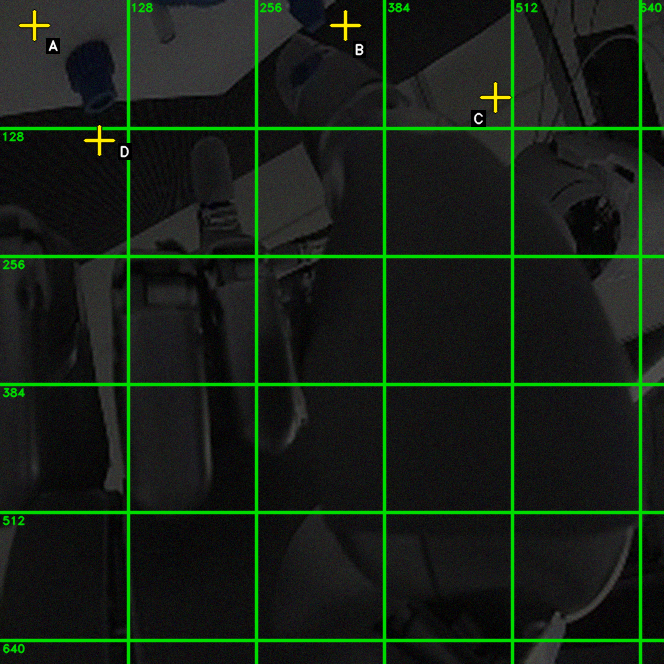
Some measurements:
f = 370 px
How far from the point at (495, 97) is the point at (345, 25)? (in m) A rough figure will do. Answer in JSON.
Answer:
{"answer_m": 1.27}
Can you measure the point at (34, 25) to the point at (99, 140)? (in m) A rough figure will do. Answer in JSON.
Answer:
{"answer_m": 0.17}
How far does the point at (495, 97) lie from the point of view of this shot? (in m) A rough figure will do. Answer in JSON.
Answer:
{"answer_m": 1.29}
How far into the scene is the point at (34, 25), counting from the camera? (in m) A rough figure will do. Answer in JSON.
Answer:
{"answer_m": 0.09}
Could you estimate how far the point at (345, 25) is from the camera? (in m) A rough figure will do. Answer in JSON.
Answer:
{"answer_m": 0.32}
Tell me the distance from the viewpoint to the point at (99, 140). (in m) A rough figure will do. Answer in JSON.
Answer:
{"answer_m": 0.24}
